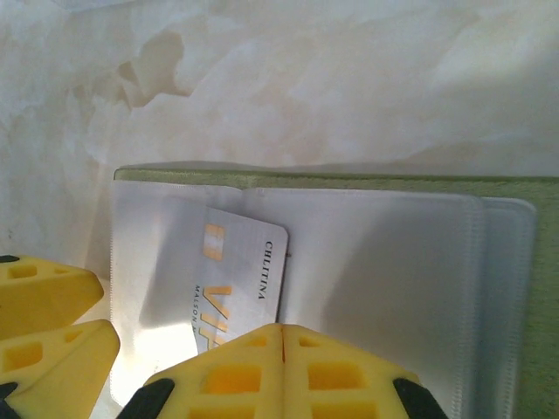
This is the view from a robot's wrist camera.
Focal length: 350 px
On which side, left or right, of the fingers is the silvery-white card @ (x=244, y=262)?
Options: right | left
left
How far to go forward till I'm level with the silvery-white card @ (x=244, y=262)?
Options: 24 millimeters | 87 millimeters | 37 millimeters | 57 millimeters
24 millimeters
